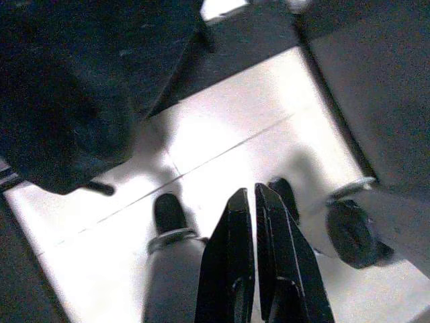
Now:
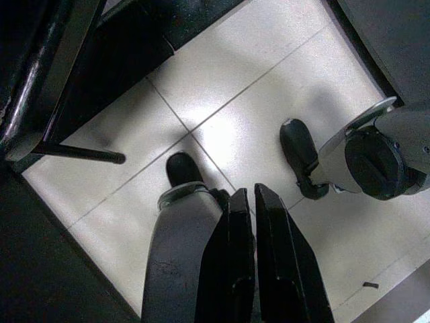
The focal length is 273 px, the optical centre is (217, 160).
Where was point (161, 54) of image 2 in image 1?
[167, 101]
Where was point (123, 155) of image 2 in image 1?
[113, 188]
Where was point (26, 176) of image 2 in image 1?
[7, 196]
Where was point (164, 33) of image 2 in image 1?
[173, 83]
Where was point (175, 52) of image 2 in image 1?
[180, 101]
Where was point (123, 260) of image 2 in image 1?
[89, 297]
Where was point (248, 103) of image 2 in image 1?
[239, 157]
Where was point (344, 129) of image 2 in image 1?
[326, 197]
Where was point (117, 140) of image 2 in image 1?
[110, 173]
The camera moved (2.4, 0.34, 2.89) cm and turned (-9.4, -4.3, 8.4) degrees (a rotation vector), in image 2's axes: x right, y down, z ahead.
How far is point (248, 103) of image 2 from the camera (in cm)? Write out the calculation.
Match in image 1: (239, 157)
Lens distortion: small
Without the rotation = (239, 157) rotated by (9.4, 4.3, -8.4) degrees = (256, 107)
Disparity in x = 256 - 248 = 8 px, too small to triangulate
Depth by eye ≈ 61.6 cm
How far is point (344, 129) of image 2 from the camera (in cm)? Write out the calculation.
Match in image 1: (326, 197)
Lens distortion: small
Without the rotation = (326, 197) rotated by (9.4, 4.3, -8.4) degrees = (351, 134)
Disparity in x = 351 - 344 = 7 px, too small to triangulate
Depth by eye ≈ 35.4 cm
